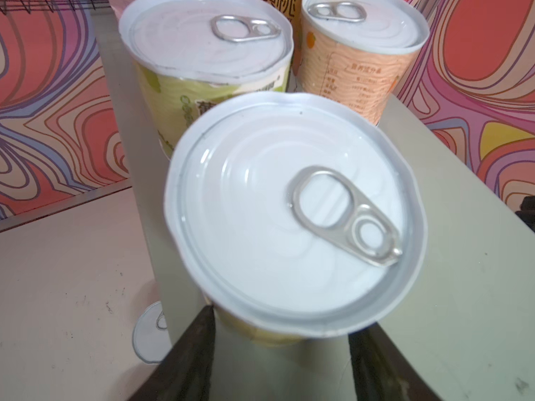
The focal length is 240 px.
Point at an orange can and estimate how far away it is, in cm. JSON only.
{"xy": [364, 32], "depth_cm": 13.0}
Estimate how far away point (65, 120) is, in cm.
39.9
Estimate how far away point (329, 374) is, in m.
0.099
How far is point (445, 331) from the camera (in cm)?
11.4
